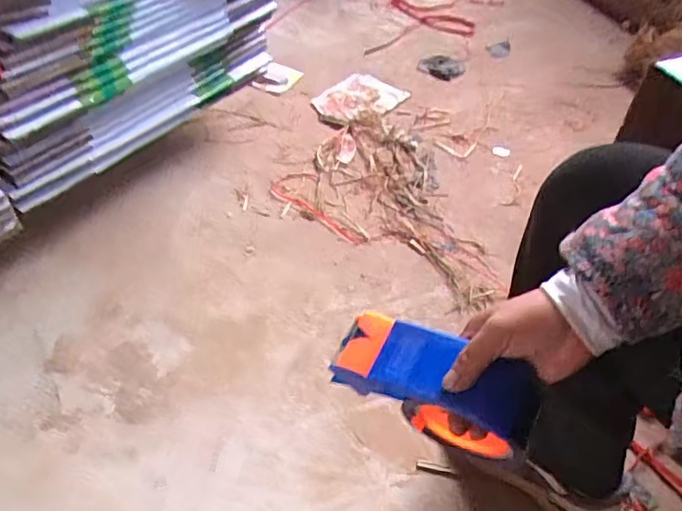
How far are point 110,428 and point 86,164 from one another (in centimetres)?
45.1

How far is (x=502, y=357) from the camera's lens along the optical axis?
0.41 m

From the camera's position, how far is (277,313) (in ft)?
3.18

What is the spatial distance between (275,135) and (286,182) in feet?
0.52

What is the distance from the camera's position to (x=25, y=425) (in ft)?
2.59

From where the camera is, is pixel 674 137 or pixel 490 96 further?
pixel 490 96

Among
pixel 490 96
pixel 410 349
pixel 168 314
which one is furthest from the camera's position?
pixel 490 96

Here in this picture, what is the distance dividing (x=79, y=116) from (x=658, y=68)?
3.753 ft

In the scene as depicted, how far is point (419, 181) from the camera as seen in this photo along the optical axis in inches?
50.06

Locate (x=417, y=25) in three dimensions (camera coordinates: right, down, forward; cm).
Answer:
(25.5, -77.2, 184.1)

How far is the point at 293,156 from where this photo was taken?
49.40 inches

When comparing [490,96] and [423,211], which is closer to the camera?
[423,211]

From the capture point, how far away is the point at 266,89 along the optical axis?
137.1cm

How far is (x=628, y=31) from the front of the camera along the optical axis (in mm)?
2112

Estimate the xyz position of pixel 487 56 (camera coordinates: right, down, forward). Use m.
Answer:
(0.486, -0.662, 1.825)

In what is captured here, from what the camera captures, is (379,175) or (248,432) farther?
(379,175)

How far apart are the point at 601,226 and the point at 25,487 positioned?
30.14 inches

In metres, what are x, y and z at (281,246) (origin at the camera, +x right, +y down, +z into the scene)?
(-0.117, -0.018, 1.079)

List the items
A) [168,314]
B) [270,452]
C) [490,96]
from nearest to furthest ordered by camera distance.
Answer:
[270,452], [168,314], [490,96]

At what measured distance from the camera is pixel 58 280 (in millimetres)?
934

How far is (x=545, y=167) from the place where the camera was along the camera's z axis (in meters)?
1.41

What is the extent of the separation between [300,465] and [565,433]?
36.3 centimetres

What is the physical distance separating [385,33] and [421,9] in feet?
0.86
